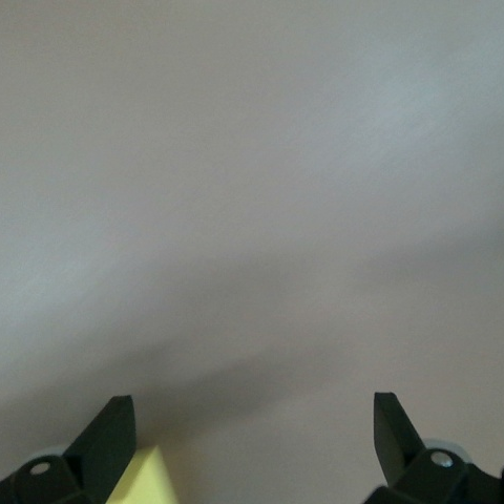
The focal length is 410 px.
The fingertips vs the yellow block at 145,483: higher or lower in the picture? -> Higher.
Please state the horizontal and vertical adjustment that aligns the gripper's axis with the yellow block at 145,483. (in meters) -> Left: 0.093 meters; down: 0.133 meters.
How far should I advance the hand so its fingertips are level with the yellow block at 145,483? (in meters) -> Approx. 0.133 meters.
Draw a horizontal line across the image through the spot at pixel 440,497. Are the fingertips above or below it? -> Above.
